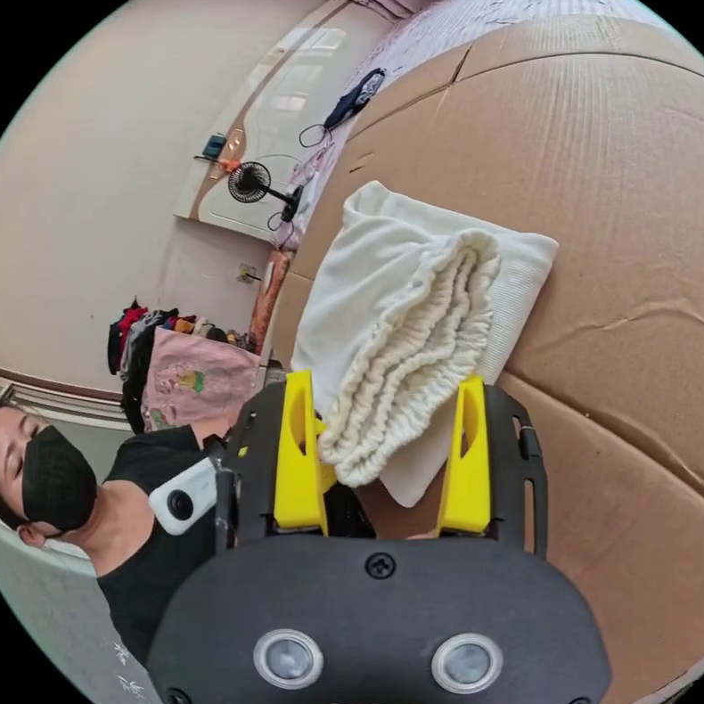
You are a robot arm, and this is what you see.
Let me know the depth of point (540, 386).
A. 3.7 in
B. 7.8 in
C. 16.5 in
B

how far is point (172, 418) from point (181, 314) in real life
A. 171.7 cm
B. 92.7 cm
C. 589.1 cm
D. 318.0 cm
B

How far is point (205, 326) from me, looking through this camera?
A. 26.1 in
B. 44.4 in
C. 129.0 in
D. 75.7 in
D

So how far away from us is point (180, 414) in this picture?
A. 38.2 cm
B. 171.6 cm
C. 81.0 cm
B

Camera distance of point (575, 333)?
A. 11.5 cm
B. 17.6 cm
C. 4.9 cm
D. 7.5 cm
B

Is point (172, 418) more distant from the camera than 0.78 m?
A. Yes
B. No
A

